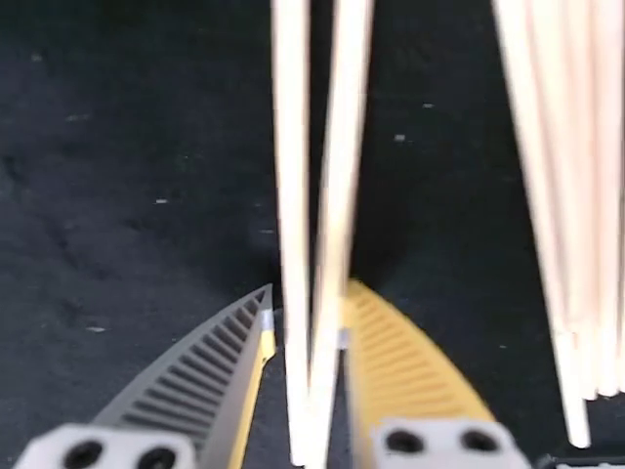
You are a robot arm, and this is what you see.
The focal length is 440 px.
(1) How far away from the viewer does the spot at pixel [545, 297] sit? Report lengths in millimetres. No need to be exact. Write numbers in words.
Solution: One hundred twenty millimetres
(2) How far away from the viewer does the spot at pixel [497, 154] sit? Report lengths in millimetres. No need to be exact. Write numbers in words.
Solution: One hundred one millimetres
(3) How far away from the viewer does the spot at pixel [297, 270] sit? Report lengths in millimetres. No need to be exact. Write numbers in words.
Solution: One hundred ten millimetres
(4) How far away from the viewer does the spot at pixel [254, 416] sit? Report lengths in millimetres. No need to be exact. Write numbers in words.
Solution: One hundred thirty-eight millimetres
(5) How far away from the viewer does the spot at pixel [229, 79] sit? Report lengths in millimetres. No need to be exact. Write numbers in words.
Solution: Ninety-three millimetres
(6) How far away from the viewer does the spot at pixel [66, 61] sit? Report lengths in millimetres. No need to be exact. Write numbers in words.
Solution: Ninety-one millimetres
